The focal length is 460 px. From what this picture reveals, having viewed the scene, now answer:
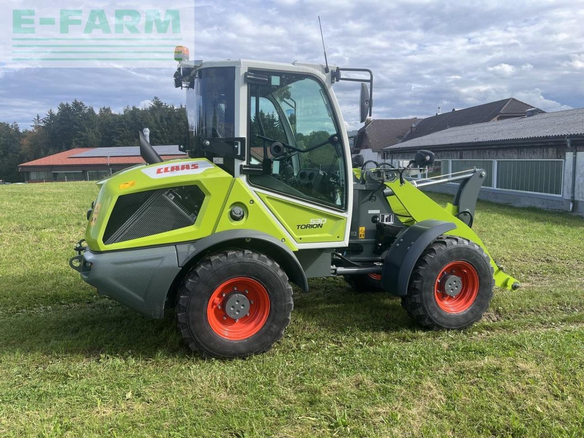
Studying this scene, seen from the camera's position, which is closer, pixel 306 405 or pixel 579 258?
pixel 306 405

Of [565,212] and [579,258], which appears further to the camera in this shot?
[565,212]

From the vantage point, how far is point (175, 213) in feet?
12.8

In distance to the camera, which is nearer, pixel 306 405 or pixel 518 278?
pixel 306 405

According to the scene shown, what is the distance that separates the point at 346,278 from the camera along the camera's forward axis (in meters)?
6.23

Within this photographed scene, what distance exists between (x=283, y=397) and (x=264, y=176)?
185cm

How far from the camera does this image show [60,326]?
4684mm

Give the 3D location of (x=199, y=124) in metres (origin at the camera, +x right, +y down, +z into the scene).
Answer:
(-0.86, -0.88, 4.26)

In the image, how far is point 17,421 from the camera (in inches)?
118

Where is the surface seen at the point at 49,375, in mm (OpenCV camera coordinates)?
(-1914, 1231, 3617)

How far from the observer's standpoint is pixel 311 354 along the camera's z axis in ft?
13.2

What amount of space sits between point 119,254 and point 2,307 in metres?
2.55

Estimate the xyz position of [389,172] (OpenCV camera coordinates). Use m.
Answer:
(1.07, -0.51, 5.03)

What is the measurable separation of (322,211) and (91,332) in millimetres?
2537

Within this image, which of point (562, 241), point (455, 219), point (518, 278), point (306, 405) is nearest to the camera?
point (306, 405)

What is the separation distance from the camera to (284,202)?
13.7 ft

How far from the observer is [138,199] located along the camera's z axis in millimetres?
3832

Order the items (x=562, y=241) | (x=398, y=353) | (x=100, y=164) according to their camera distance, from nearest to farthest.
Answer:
(x=398, y=353), (x=562, y=241), (x=100, y=164)

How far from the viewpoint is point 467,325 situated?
15.2 ft

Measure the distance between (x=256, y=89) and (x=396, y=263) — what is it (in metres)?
2.13

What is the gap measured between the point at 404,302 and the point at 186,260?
2.21 meters

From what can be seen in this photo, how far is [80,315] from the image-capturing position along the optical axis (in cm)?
503

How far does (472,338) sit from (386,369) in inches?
47.7
